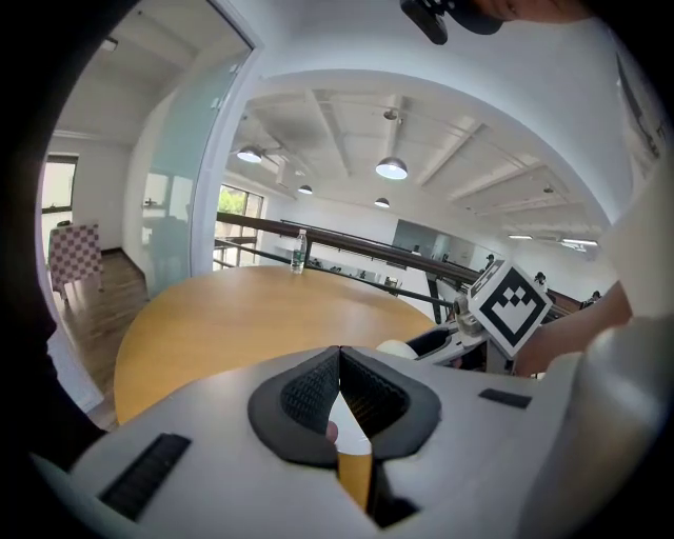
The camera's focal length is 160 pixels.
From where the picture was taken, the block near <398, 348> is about 0.186m away.
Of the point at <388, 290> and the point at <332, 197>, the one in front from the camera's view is the point at <388, 290>.
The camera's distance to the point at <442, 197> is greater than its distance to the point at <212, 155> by 4.568m.
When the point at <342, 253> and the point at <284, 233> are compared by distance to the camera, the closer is the point at <284, 233>.
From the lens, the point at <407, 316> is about 0.604m away.
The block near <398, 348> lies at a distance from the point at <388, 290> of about 0.767m.
